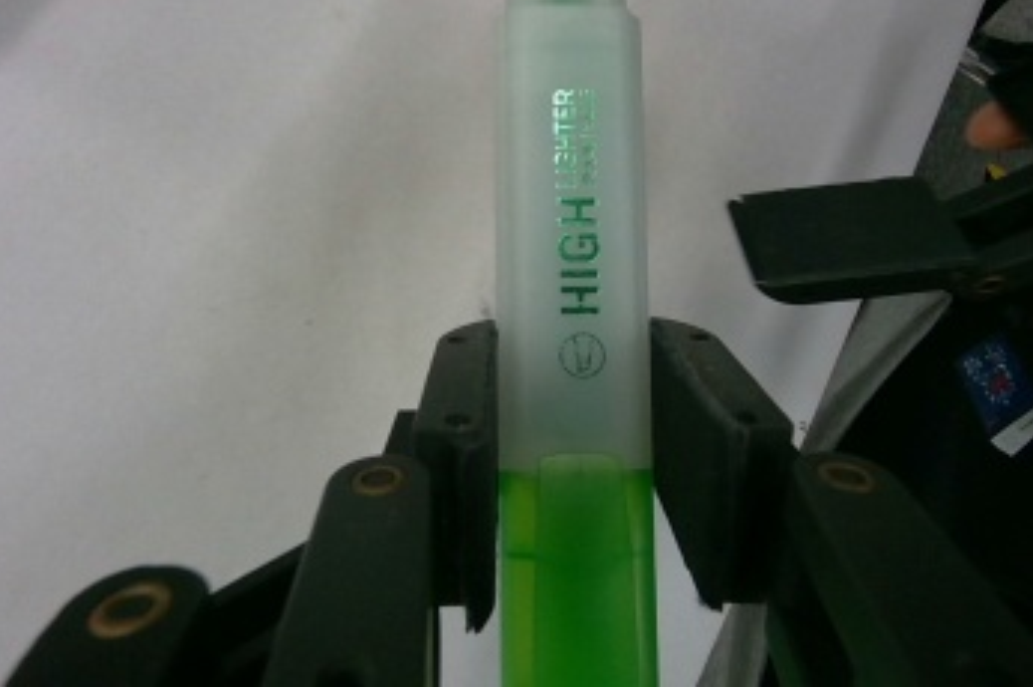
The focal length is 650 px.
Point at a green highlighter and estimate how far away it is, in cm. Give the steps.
Pixel: (574, 377)
Opposite edges: (500, 335), (647, 333)
Apparent span = √((647 − 500)² + (335 − 333)²) = 147 px
True span ≈ 2.0 cm
Distance from the camera = focal length × true span ÷ apparent span = 650 × 2.0 ÷ 147 = 8.8 cm
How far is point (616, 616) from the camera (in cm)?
8.2
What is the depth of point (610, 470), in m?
0.086
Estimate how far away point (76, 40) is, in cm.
17.4
